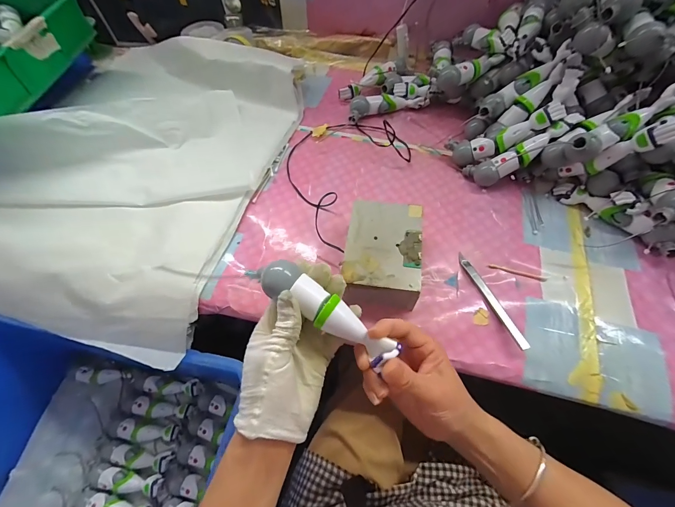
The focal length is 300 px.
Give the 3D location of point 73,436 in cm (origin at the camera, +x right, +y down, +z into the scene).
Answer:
(-49.6, 34.3, 56.9)

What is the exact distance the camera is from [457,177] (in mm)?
487

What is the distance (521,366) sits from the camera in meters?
0.339

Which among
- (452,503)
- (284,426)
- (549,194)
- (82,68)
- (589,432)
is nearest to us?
(284,426)

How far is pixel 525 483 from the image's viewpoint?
0.870ft

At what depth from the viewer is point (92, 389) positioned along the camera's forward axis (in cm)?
59.3

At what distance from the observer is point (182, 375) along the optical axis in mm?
593

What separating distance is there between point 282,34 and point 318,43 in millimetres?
90

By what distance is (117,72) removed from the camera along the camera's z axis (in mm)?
727

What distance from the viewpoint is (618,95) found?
0.455 m

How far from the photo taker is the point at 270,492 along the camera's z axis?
24.2cm

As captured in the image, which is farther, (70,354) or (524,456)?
(70,354)

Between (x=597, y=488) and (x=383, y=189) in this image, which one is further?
(x=383, y=189)

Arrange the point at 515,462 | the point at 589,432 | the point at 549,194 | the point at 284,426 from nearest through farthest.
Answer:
1. the point at 284,426
2. the point at 515,462
3. the point at 549,194
4. the point at 589,432

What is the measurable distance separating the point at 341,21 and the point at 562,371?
738 millimetres

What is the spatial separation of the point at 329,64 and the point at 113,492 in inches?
35.57

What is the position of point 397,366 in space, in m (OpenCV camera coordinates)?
(0.049, 0.094, 0.250)

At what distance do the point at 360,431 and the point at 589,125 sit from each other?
52.7cm

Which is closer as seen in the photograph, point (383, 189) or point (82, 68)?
point (383, 189)

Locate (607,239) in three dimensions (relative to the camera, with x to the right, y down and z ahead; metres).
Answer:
(0.370, -0.019, 0.415)

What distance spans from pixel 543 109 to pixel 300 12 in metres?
0.539

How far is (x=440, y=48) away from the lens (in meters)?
0.588

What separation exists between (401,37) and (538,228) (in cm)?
44.6
